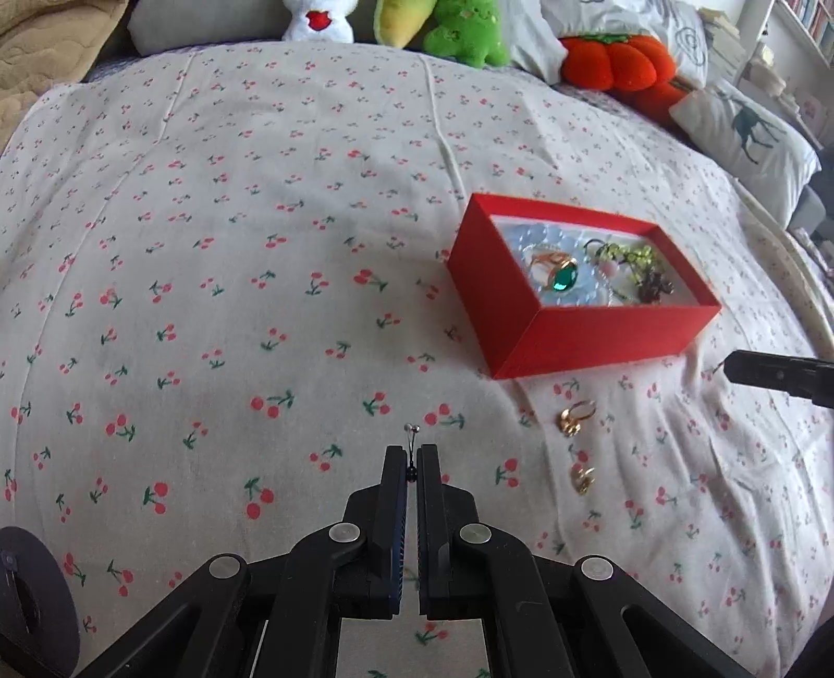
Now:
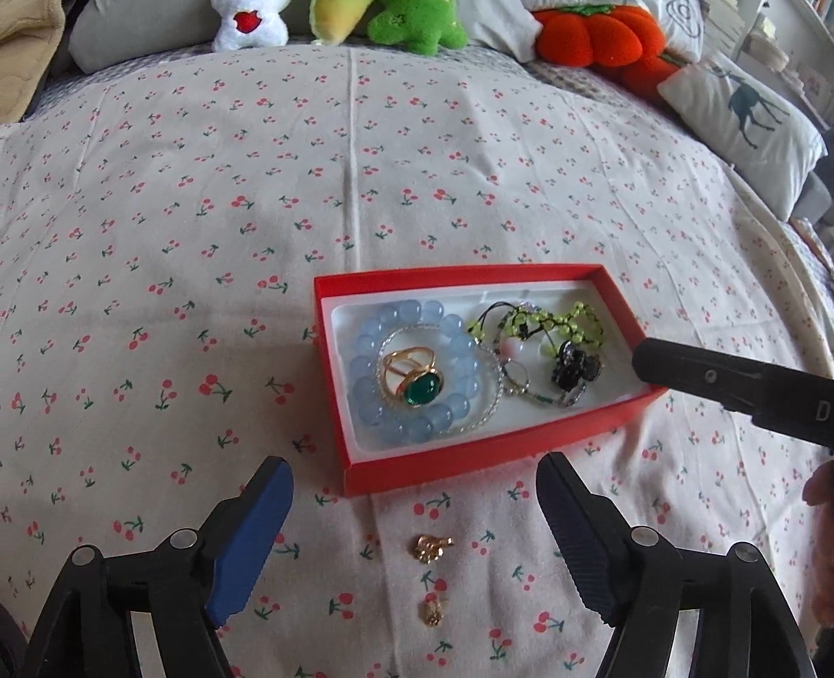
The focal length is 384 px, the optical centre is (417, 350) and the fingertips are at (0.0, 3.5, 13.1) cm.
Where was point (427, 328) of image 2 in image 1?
[550, 246]
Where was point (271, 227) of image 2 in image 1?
[390, 175]
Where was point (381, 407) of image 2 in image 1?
[539, 285]
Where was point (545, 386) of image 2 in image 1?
[636, 298]
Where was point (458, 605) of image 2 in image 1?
[598, 476]
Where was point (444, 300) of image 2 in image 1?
[557, 230]
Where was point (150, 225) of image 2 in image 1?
[267, 162]
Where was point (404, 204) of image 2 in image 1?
[495, 175]
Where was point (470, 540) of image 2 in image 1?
[598, 418]
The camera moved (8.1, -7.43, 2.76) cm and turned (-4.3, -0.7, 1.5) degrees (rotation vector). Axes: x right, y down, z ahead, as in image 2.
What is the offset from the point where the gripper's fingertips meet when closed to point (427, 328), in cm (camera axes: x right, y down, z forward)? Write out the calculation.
Match in image 1: (550, 246)
Lens distortion: too large to triangulate
Depth by eye ≈ 19.0 cm
Right of the camera = (x - centre x) · depth / focal length = (427 - 417) · 19.0 / 384 = 0.5 cm
Down from the camera = (y - centre y) · depth / focal length = (328 - 350) · 19.0 / 384 = -1.1 cm
Offset = (right, down, depth) - fingertips = (0.5, -1.1, 19.0) - (0.0, 3.5, 13.1) = (0.5, -4.6, 5.9) cm
Would closing now pinch that exact spot? no
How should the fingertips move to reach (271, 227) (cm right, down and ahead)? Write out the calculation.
Match in image 1: (390, 175)
Lens distortion: too large to triangulate
Depth by eye ≈ 24.7 cm
Right of the camera ≈ -10.3 cm
Down from the camera ≈ -8.7 cm
Offset = (right, down, depth) - fingertips = (-10.3, -8.7, 24.7) - (0.0, 3.5, 13.1) = (-10.3, -12.2, 11.6) cm
Would closing now pinch that exact spot? no
